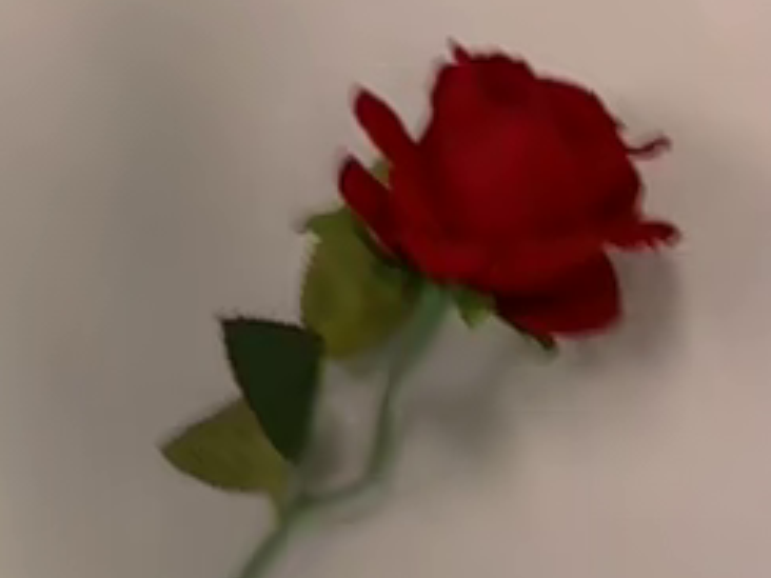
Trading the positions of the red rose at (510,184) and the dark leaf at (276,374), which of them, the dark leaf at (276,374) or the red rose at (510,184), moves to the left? The red rose.
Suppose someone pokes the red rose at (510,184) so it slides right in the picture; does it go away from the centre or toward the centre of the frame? Away from the centre.
